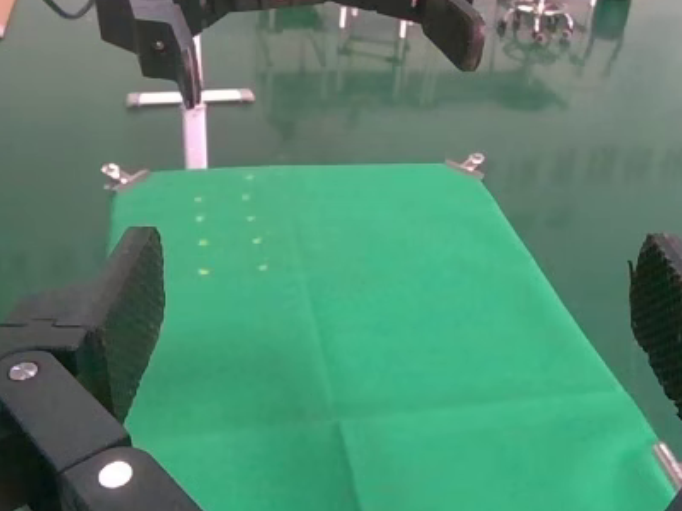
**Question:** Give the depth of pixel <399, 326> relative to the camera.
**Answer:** 986 millimetres

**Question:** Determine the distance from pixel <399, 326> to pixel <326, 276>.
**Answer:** 142 millimetres

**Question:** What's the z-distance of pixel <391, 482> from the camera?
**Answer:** 787 millimetres

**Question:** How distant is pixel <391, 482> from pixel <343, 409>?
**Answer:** 114 millimetres

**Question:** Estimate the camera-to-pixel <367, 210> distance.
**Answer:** 1206 millimetres

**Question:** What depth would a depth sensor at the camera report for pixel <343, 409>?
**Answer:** 871 millimetres

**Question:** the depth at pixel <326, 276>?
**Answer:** 1068 millimetres

